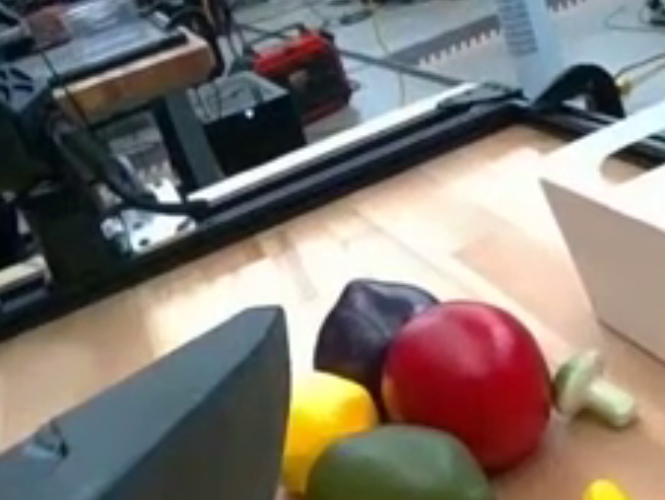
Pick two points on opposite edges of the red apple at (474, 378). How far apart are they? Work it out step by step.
True size ≈ 6.9 cm
Edges: (397, 336), (547, 419)
Apparent size = √((547 - 397)² + (419 - 336)²) = 171 px
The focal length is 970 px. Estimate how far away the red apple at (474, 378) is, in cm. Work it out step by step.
Distance from the camera = focal length · true size / apparent size = 970 · 6.9 / 171 = 39.1 cm
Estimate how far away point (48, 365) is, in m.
0.66
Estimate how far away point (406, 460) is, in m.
0.34
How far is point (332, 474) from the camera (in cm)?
34.5
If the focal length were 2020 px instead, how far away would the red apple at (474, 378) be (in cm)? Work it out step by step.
Distance from the camera = focal length · true size / apparent size = 2020 · 6.9 / 171 = 81.5 cm
